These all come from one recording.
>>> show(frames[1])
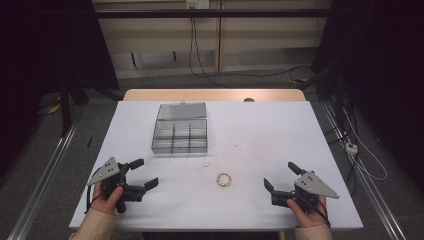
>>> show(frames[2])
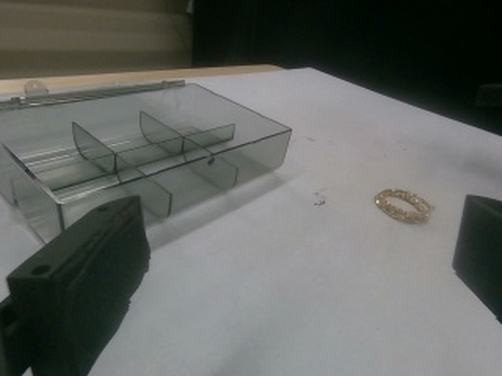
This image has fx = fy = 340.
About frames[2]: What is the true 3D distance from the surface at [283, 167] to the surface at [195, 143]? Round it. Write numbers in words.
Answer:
Eight centimetres.
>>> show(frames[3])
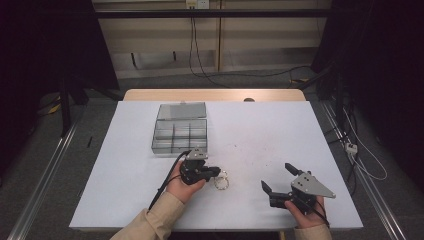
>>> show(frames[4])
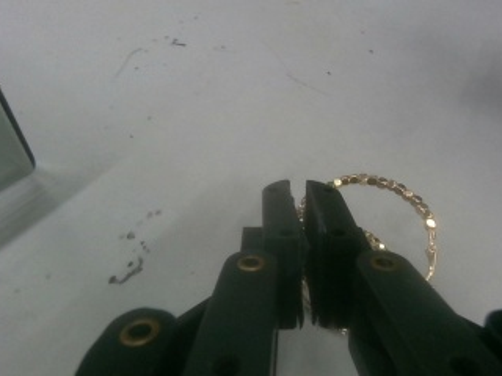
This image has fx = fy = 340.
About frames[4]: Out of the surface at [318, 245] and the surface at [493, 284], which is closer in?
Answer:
The surface at [318, 245].
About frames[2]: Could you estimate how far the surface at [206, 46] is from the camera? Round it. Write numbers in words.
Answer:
One hundred forty-nine centimetres.
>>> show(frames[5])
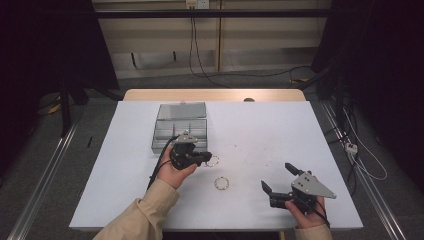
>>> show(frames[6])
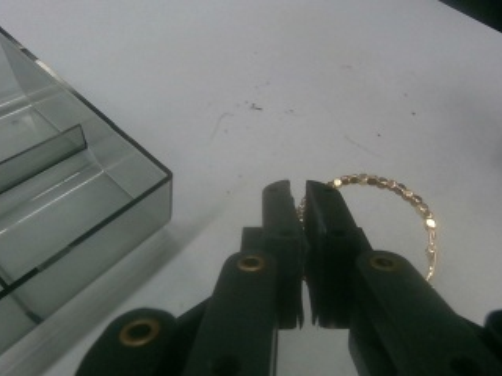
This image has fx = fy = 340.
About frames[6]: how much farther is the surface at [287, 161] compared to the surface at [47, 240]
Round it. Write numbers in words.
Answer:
Five centimetres.
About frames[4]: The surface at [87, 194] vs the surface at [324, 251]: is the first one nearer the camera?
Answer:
Nope.
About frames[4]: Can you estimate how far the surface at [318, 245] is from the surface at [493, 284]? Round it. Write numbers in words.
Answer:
Eleven centimetres.
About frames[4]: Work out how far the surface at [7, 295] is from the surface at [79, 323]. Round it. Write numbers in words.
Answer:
Two centimetres.
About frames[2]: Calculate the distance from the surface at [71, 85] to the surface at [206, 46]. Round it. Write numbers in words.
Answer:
One hundred sixteen centimetres.
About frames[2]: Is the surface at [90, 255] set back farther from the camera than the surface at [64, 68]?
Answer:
Nope.
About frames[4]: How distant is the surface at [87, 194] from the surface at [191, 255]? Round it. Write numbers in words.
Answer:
Five centimetres.
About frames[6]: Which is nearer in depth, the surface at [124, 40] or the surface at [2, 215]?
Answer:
The surface at [2, 215].
